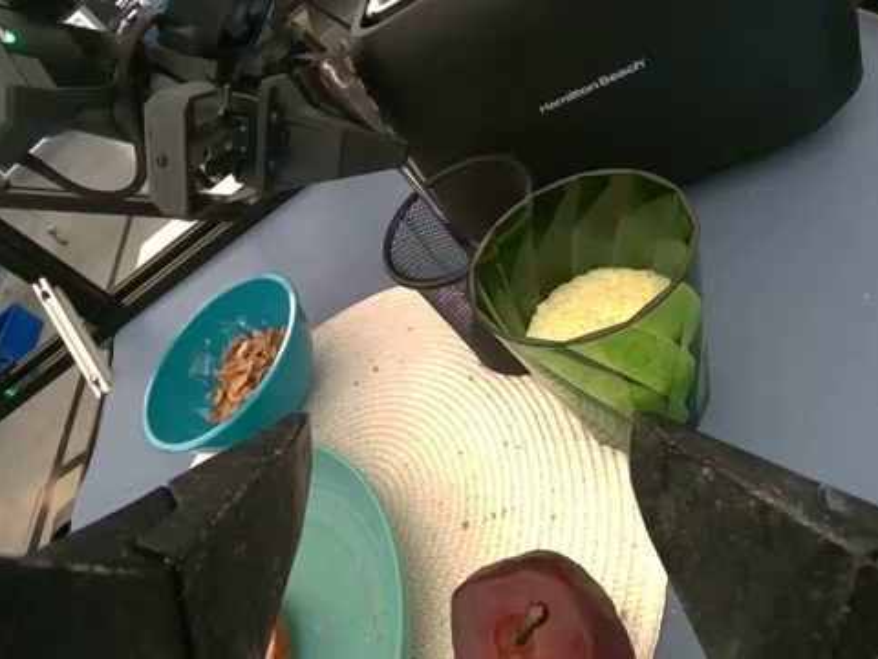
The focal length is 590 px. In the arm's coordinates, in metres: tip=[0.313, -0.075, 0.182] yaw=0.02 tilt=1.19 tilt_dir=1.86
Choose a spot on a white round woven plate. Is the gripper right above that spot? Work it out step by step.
White round woven plate: pixel (427, 421)
Spot straight below the gripper: below the image
Offset right in the image ≈ -0.121 m
Offset up in the image ≈ 0.152 m
Image right, in the arm's axes = (cos(yaw), sin(yaw)) = (cos(0.02), sin(0.02)) = (1.000, 0.020)
Image up, in the arm's axes = (-sin(yaw), cos(yaw)) = (-0.020, 1.000)
Move = offset right × image right + offset up × image up = -0.121 × (1.000, 0.020) + 0.152 × (-0.020, 1.000) = (-0.124, 0.150) m
New position = tip + move = (0.313, -0.075) + (-0.124, 0.150) = (0.189, 0.075) m
Distance to move = √((-0.124)² + 0.150²) = 0.195 m
Lined up (within 0.02 m)? 0.195 ≥ 0.02, so no
